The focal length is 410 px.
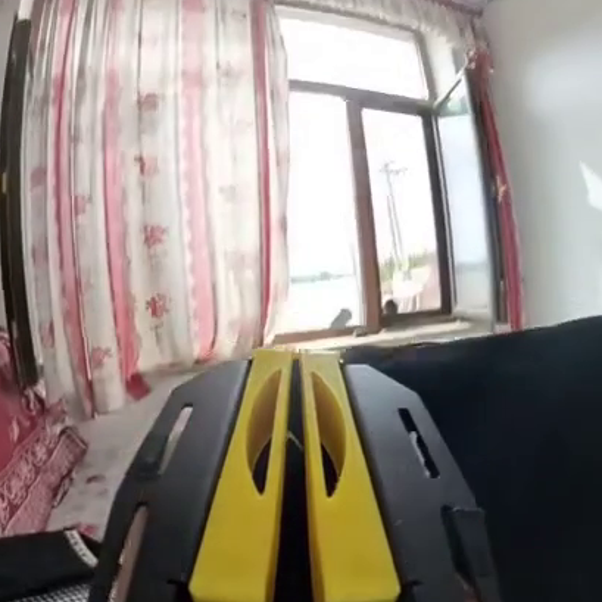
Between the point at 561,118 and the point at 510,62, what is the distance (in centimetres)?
63.0

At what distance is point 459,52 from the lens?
267.7 cm

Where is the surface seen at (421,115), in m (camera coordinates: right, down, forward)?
(0.928, -1.463, 2.997)

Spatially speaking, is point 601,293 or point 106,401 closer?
point 106,401

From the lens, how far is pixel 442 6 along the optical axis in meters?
2.652

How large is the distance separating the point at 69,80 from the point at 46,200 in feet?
2.276

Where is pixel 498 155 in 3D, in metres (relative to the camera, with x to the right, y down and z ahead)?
(1.368, -1.048, 2.628)

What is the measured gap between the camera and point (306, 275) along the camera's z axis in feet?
8.577

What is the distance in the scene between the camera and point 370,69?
2.815 metres

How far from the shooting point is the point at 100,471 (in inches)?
67.00

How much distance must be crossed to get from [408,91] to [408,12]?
61.7 centimetres

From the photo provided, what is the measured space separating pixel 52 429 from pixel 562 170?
3.302 meters

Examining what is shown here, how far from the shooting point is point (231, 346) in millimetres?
2204

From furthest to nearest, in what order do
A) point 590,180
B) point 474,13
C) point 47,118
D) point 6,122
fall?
1. point 474,13
2. point 590,180
3. point 47,118
4. point 6,122

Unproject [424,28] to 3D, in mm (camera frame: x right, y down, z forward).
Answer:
(901, -2046, 2654)

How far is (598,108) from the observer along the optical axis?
6.653 ft

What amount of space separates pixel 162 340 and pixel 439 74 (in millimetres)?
2800

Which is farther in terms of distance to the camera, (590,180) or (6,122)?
(590,180)

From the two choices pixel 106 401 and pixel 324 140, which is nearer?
pixel 106 401

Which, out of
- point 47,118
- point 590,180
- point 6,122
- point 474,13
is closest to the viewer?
point 6,122

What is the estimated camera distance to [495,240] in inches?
103.42

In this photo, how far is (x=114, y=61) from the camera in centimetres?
197.4

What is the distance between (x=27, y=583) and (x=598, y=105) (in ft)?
10.692
